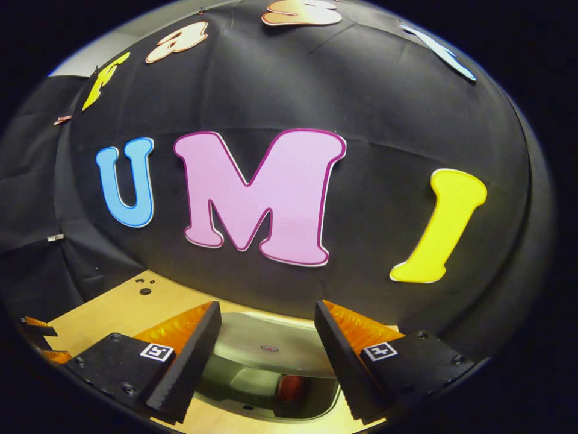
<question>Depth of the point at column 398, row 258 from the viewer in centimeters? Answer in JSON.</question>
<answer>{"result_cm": 34.5}</answer>
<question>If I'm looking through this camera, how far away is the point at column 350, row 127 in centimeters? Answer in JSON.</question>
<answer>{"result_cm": 28.1}</answer>
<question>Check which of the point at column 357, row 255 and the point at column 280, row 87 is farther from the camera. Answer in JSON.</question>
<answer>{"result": "point at column 357, row 255"}</answer>
